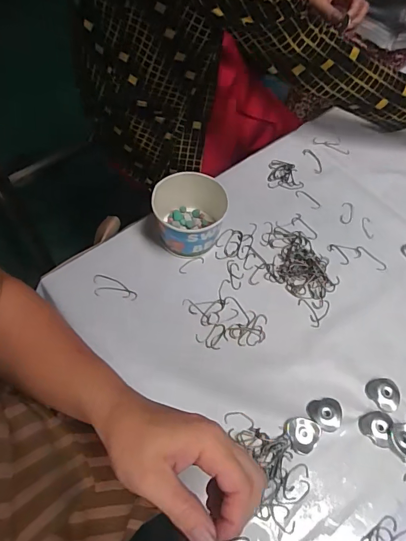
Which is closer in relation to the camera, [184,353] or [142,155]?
[184,353]

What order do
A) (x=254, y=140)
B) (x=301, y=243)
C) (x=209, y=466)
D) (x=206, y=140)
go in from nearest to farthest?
1. (x=209, y=466)
2. (x=301, y=243)
3. (x=206, y=140)
4. (x=254, y=140)

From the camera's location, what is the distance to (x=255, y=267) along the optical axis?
0.540 meters

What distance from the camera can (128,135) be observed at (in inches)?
29.04

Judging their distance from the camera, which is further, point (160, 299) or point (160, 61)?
point (160, 61)

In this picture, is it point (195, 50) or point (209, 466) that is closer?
point (209, 466)

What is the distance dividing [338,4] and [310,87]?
7.20 inches

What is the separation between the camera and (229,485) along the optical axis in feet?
0.854

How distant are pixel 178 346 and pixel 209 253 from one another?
0.138 metres

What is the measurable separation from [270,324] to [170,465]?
26.2 centimetres

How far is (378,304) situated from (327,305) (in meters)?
0.067

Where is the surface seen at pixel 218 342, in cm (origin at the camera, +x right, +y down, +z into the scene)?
(1.9, 8.7, 48.3)

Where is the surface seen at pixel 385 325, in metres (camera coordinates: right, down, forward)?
(0.228, 0.069, 0.503)

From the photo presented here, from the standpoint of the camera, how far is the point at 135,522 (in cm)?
50.8

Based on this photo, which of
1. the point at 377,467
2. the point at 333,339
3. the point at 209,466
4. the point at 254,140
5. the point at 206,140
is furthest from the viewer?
the point at 254,140

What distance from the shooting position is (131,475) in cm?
25.8

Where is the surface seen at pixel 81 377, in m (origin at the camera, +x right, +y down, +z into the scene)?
(-0.094, 0.083, 0.311)

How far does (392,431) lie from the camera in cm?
43.2

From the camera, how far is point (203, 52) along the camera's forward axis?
2.067 ft

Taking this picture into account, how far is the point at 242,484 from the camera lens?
0.866 feet

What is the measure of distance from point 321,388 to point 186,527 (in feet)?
0.824

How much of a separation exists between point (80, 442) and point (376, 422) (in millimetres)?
338

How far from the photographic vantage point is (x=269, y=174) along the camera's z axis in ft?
2.067
